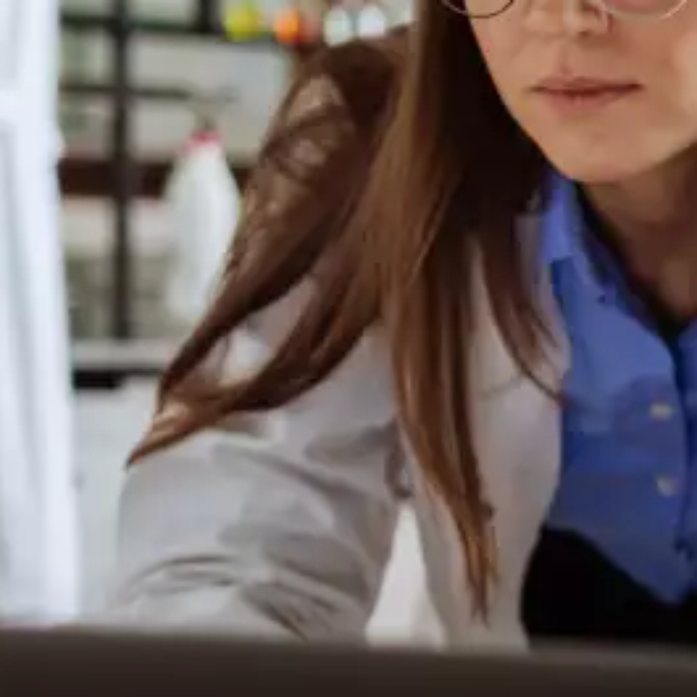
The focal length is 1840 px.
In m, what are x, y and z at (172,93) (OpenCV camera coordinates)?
(-0.28, -0.40, 2.97)

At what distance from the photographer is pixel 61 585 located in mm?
1751

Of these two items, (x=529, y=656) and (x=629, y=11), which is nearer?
(x=529, y=656)

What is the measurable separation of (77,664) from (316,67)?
73 centimetres

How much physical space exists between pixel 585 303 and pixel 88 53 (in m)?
2.59

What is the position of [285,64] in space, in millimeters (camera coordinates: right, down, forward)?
(-103, -468, 3076)

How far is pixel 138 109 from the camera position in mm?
3152

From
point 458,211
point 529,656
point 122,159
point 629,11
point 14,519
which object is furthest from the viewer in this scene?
point 122,159

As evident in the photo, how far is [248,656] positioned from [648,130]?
0.53 m

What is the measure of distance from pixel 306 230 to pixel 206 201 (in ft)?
4.61

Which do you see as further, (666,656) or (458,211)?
(458,211)

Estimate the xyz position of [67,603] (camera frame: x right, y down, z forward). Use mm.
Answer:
(-269, 245, 1771)

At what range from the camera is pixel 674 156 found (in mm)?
1020

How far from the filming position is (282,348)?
1036 millimetres

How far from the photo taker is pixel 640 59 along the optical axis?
2.88ft

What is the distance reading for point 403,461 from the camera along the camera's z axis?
1.10 m

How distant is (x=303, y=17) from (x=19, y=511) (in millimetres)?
1776

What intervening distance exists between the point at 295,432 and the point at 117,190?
4.64 ft

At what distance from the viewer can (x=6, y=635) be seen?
0.43m

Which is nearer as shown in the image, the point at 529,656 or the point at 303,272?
the point at 529,656

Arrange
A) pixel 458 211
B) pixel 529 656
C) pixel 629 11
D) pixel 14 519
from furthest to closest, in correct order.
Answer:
1. pixel 14 519
2. pixel 458 211
3. pixel 629 11
4. pixel 529 656

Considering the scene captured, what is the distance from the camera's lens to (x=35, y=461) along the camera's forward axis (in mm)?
1685

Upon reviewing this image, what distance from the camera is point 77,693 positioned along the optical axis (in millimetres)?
422
